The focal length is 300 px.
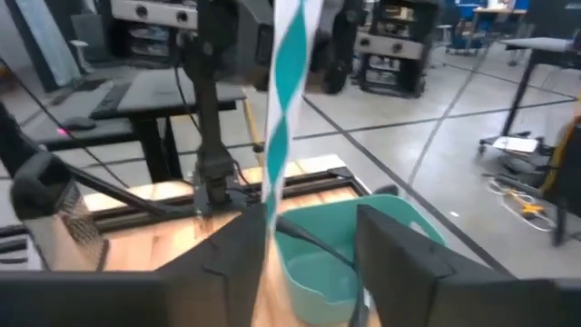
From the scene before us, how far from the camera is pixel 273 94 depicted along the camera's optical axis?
0.332 feet

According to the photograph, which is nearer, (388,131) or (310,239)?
(310,239)

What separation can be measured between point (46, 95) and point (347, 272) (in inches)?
209.20

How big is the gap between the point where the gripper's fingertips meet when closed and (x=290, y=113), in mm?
38

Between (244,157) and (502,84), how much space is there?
4470mm

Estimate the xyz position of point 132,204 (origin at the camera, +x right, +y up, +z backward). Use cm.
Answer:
(-35.6, -9.0, -66.9)

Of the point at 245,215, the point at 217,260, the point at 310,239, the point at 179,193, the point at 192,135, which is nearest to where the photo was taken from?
the point at 217,260

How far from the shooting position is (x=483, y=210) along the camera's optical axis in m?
2.058

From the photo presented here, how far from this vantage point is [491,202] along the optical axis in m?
2.136

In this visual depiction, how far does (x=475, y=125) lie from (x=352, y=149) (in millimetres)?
1604

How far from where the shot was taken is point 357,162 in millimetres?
2719

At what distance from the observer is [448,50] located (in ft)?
20.372

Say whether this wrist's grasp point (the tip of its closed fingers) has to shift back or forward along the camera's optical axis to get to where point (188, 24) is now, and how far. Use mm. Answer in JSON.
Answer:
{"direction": "forward", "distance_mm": 46}

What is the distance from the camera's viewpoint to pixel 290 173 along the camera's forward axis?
35.08 inches

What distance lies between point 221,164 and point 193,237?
17.7 cm

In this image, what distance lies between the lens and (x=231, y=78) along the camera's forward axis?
14.7 cm

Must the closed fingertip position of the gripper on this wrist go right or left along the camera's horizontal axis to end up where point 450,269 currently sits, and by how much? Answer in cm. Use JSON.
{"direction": "right", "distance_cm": 2.4}

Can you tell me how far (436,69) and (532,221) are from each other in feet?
14.751

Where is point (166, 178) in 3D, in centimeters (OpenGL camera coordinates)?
(-49.4, -5.3, -119.7)

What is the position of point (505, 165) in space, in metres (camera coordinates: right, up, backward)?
(1.878, -0.003, -2.507)

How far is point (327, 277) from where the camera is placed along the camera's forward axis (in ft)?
1.858

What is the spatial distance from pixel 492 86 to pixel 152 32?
225.75 inches

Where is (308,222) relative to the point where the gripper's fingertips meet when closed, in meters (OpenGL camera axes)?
(0.030, -0.094, -0.466)

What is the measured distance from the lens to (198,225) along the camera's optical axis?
70.4cm

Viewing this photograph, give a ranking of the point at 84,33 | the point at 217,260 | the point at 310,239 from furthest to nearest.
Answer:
the point at 84,33 > the point at 310,239 > the point at 217,260

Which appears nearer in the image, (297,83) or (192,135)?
(297,83)
